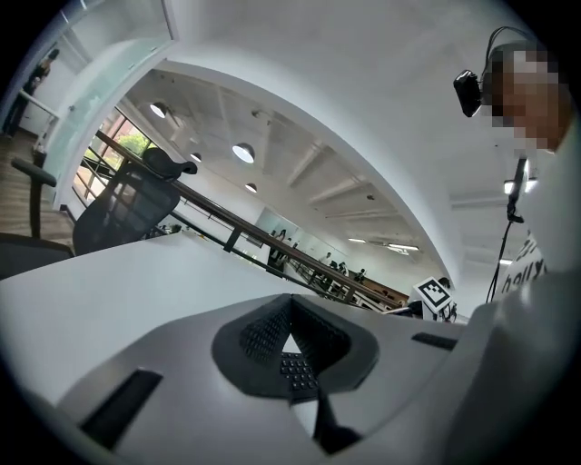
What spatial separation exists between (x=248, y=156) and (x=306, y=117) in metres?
1.781

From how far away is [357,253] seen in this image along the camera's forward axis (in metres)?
6.158

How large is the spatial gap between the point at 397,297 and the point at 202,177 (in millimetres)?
9336

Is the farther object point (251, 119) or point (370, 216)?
point (370, 216)

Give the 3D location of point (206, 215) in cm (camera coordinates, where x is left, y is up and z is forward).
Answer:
(380.4, 65.6, 570.8)

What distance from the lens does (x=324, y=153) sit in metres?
3.264

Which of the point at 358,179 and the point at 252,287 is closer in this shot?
the point at 252,287

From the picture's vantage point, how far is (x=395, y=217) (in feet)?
12.249

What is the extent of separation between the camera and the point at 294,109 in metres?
1.032

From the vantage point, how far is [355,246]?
20.822 feet

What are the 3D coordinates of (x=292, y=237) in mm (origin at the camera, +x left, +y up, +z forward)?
(-151, -381, 6952)

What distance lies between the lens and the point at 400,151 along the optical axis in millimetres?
1396

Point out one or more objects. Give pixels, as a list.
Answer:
- keyboard (293,369)

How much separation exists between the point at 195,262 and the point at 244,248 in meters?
5.753

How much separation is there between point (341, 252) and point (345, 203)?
261.5 cm

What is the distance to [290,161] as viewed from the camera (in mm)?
4250

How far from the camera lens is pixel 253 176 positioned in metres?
5.812
